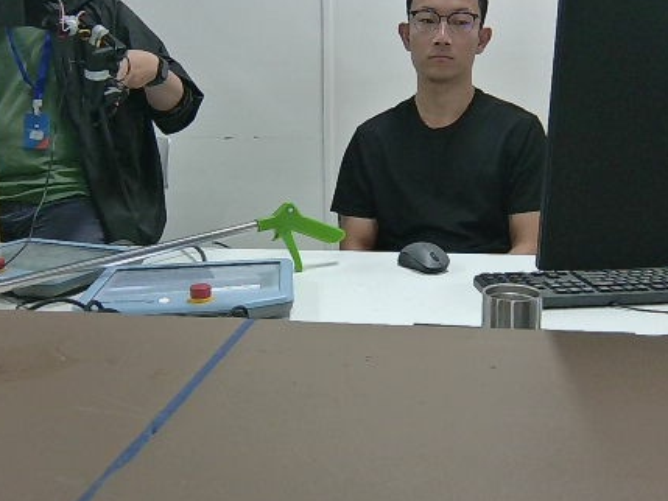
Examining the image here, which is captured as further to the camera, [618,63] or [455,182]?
[455,182]

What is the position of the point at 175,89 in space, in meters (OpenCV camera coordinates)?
(-0.403, -0.409, 1.822)

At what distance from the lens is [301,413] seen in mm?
498

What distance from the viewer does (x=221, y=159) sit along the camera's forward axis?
2.591 meters

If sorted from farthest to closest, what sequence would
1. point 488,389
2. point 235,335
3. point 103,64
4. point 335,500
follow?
point 103,64
point 235,335
point 488,389
point 335,500

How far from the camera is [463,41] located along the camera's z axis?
1.457 metres

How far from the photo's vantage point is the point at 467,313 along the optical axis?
39.10 inches

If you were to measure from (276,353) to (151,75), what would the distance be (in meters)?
1.293

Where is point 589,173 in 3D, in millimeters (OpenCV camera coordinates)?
(245, -74, 681)

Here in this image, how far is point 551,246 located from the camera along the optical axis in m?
0.699

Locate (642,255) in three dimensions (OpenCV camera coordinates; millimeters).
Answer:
(310, 6, 716)

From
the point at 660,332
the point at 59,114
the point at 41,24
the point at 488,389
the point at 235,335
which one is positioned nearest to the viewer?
the point at 488,389

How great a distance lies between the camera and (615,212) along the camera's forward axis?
0.698 m

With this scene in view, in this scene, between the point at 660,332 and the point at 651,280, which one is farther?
the point at 651,280

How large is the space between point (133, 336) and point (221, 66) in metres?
2.022

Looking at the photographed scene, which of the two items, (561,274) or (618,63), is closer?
(618,63)

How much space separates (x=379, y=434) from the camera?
0.467 metres

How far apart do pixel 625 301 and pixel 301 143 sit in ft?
5.488

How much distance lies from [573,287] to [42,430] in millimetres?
785

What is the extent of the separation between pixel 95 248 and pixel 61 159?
1.615ft

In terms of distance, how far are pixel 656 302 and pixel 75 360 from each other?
795 millimetres

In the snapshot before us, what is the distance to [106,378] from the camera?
56.1 cm

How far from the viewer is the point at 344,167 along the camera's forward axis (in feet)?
5.386
